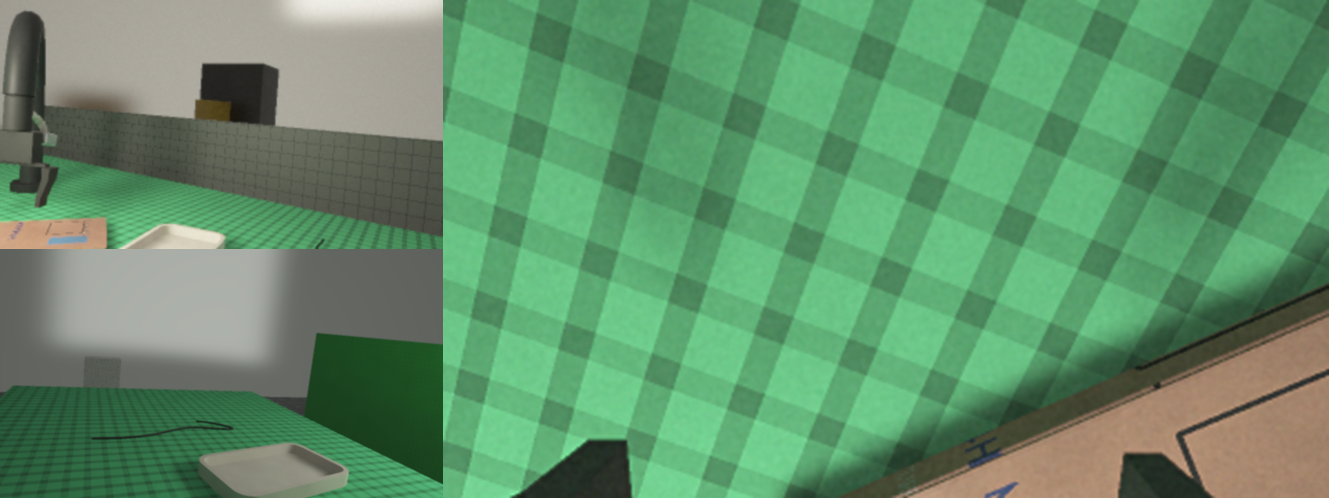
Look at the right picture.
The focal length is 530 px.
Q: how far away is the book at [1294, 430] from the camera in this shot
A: 5.3 inches
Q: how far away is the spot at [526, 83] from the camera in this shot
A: 5.0 inches
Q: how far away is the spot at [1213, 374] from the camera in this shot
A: 5.1 inches
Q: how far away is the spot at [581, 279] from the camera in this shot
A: 5.4 inches
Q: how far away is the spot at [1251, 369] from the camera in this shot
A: 5.1 inches
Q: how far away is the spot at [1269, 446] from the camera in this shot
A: 5.3 inches
